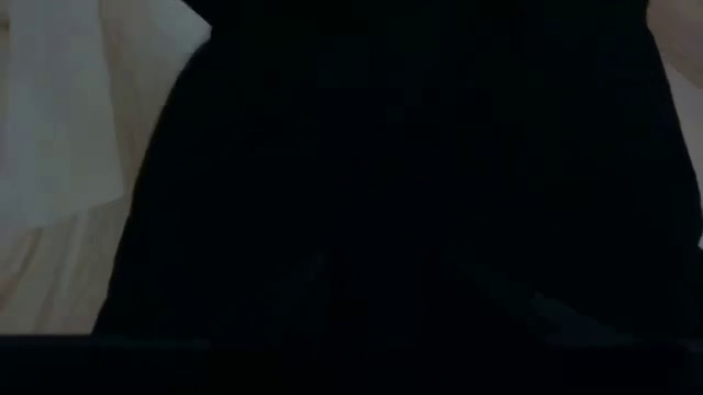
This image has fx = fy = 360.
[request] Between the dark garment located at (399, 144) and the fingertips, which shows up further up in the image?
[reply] The dark garment located at (399, 144)
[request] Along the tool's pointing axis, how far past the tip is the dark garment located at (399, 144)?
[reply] 4.2 centimeters
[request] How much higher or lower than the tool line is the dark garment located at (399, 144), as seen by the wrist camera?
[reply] Up: 2.7 centimeters
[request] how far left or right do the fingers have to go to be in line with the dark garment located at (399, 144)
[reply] Right: 0.7 centimeters
